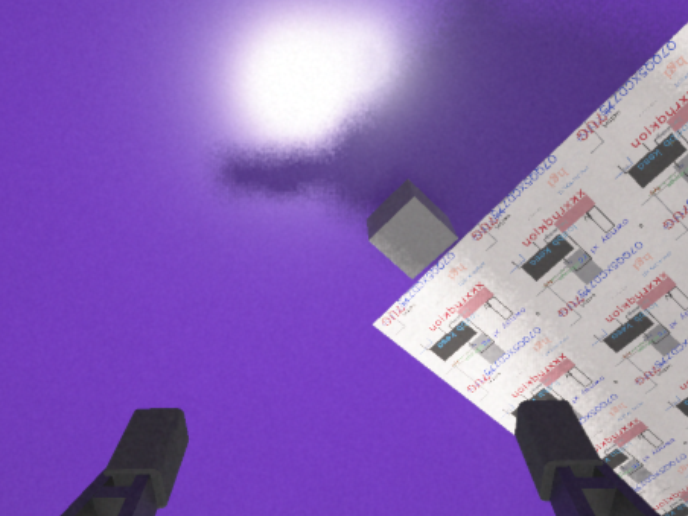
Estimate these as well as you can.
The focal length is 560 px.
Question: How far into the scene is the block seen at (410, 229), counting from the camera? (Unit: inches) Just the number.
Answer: 9.0

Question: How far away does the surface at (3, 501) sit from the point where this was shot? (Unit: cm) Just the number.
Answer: 32.7

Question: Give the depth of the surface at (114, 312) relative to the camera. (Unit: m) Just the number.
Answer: 0.275

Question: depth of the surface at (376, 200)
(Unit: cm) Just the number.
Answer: 25.1

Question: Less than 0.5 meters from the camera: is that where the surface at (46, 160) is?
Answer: Yes.

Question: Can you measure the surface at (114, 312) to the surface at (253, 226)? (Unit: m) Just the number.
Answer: 0.085

